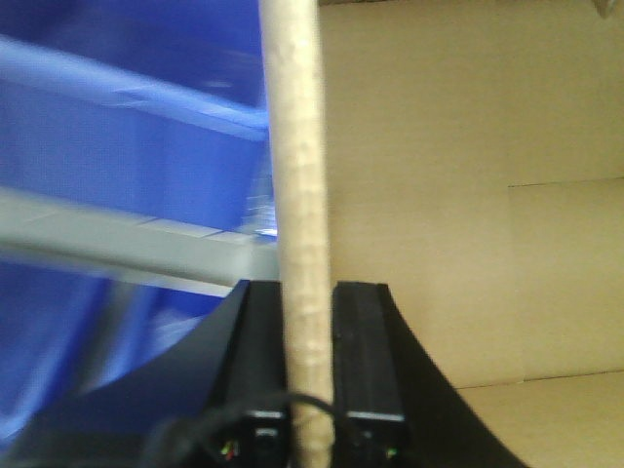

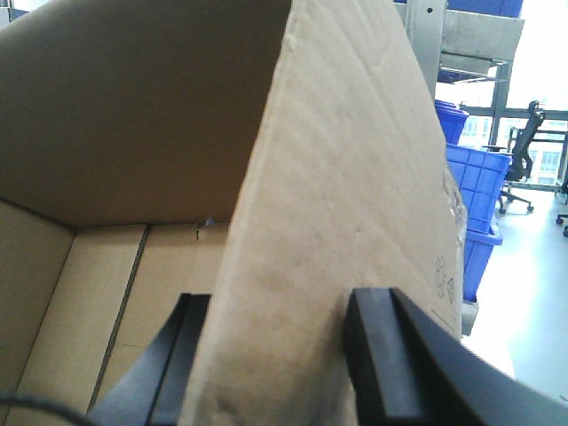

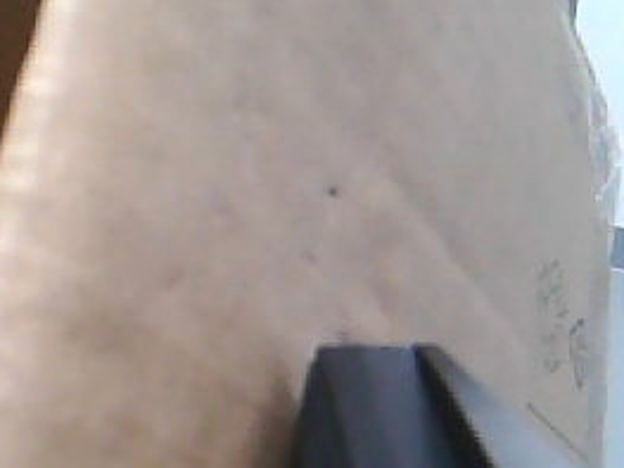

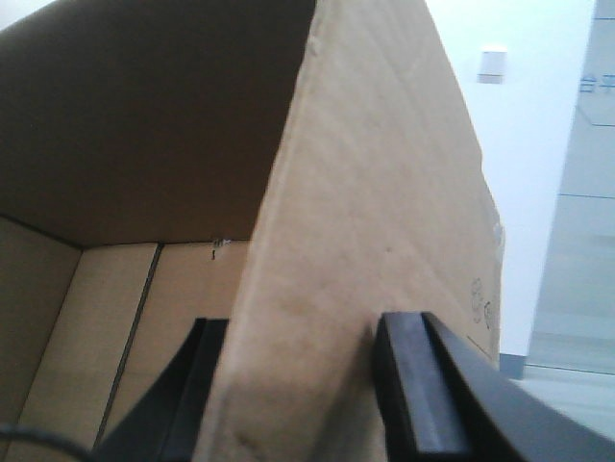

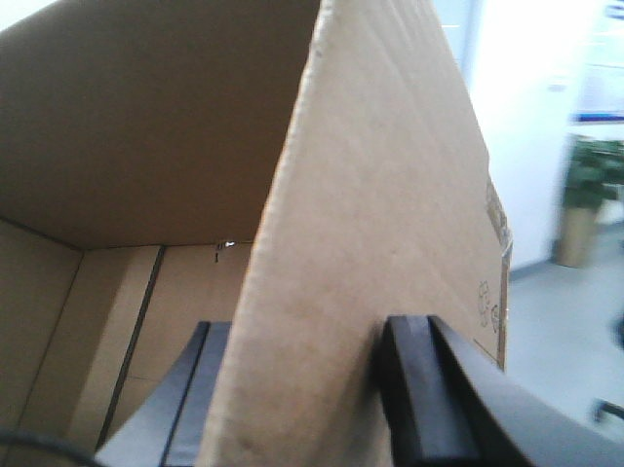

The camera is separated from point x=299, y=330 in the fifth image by 8.5 cm.
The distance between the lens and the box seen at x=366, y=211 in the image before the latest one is 11.4 cm.
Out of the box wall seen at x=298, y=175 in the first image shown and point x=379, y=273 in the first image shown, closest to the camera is the box wall seen at x=298, y=175 in the first image shown.
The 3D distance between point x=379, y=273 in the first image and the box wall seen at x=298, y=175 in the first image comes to 23.6 cm.
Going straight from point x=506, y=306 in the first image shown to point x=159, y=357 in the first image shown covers 27.8 cm.
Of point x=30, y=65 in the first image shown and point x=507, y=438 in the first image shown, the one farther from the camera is point x=30, y=65 in the first image shown.
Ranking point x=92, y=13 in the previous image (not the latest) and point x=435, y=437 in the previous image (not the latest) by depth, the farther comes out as point x=92, y=13 in the previous image (not the latest).
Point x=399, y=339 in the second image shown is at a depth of 8.8 cm.
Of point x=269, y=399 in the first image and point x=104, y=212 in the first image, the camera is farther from point x=104, y=212 in the first image.
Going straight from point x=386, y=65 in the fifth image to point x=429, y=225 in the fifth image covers 5.1 cm.
